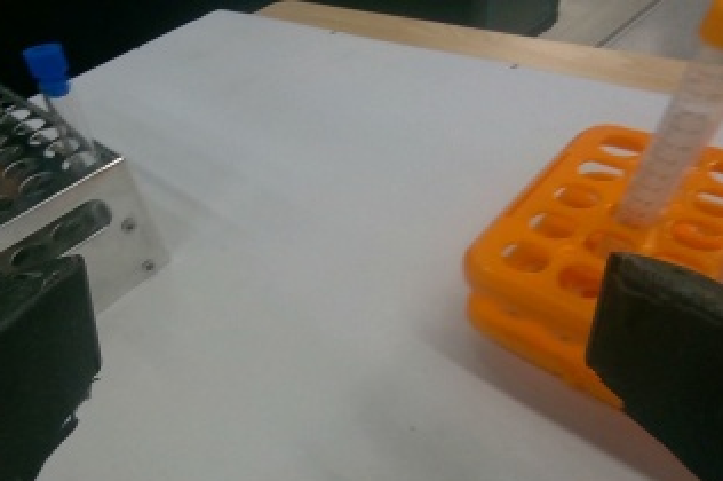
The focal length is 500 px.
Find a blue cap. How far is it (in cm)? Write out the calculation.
Pixel: (44, 58)
Opposite edges: (33, 76), (67, 64)
Span in the image = √((67 - 33)² + (76 - 64)²) = 36 px
Physical span ≈ 1.6 cm
Distance from the camera = focal length × physical span / span in the image = 500 × 1.6 / 36 = 22.2 cm
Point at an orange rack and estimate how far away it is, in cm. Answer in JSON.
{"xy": [536, 255], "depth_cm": 19.4}
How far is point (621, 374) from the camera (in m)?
0.08
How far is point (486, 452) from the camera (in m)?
0.19
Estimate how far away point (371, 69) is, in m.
0.44
